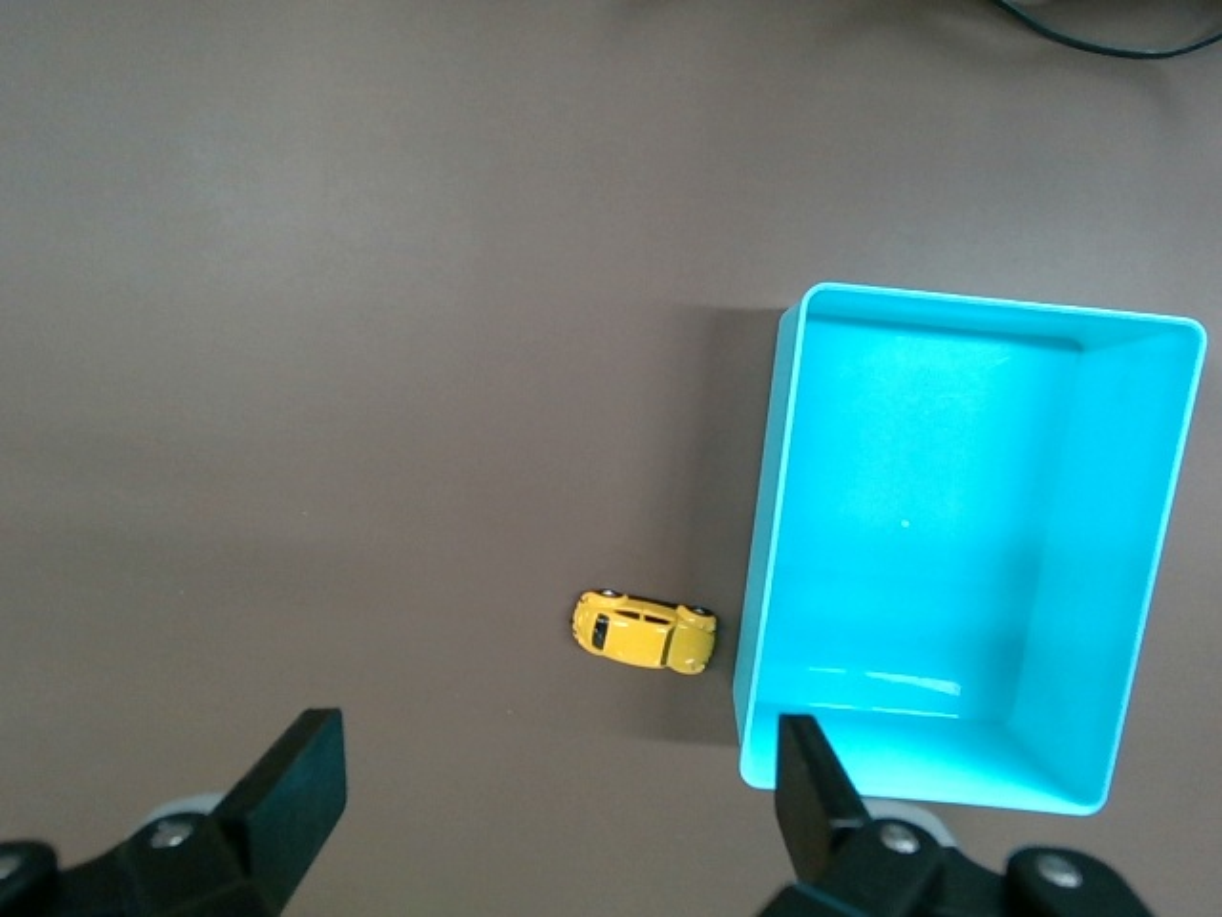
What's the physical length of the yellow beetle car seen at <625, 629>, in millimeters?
It comes to about 104 millimeters.
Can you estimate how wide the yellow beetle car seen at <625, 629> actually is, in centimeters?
I'd estimate 5 centimeters.
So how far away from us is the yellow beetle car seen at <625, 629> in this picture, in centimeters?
The yellow beetle car seen at <625, 629> sits about 53 centimeters away.
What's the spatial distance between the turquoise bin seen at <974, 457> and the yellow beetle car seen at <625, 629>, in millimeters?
Around 285 millimeters.
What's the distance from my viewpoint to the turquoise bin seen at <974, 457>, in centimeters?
54 centimeters from the camera.
